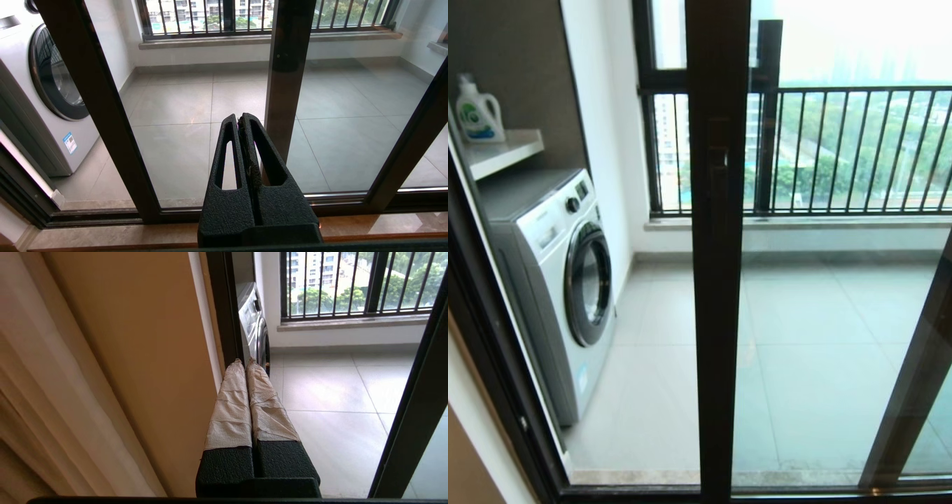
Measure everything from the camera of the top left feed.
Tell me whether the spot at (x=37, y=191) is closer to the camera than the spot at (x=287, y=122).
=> no
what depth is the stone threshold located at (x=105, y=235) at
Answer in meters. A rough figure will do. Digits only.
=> 0.93
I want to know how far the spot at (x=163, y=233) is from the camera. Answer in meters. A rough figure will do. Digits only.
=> 0.93
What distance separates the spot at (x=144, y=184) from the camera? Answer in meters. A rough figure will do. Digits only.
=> 0.80
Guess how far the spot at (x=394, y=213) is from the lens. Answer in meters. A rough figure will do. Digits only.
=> 1.04
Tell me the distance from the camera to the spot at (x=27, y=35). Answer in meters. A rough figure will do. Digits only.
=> 0.86
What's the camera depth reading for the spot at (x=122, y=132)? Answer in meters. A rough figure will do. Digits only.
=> 0.65
